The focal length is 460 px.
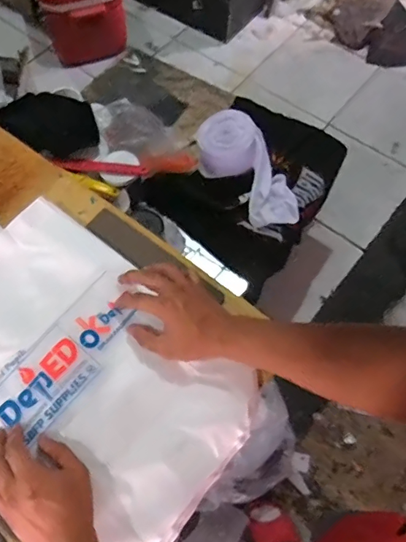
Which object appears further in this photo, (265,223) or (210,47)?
(210,47)

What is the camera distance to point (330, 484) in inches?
53.96

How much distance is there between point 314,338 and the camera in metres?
0.48

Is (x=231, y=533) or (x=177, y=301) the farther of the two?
(x=231, y=533)

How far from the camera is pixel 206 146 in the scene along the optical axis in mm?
1158

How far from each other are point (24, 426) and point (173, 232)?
732 millimetres

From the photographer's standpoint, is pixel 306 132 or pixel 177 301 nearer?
pixel 177 301

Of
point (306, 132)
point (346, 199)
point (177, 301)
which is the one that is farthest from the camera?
point (346, 199)

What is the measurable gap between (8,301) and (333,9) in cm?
211.6

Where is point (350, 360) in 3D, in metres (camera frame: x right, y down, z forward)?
(0.141, 0.087, 0.453)

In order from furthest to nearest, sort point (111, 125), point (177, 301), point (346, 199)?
1. point (346, 199)
2. point (111, 125)
3. point (177, 301)

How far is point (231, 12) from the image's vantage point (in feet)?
6.32

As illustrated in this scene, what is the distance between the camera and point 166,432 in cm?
54.5

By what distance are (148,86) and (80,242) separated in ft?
3.18

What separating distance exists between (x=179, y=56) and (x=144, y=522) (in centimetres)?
201.2

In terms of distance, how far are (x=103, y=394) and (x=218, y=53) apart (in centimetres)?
192.6

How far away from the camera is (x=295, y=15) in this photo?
6.782ft

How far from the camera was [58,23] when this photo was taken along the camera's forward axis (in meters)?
1.89

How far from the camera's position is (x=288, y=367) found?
19.56 inches

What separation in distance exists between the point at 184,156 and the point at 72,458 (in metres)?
0.85

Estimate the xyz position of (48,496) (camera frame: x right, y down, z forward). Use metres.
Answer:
(-0.160, 0.232, 0.459)

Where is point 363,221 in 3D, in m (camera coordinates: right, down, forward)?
(0.610, -0.190, 1.798)

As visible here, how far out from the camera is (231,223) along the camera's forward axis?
1202mm
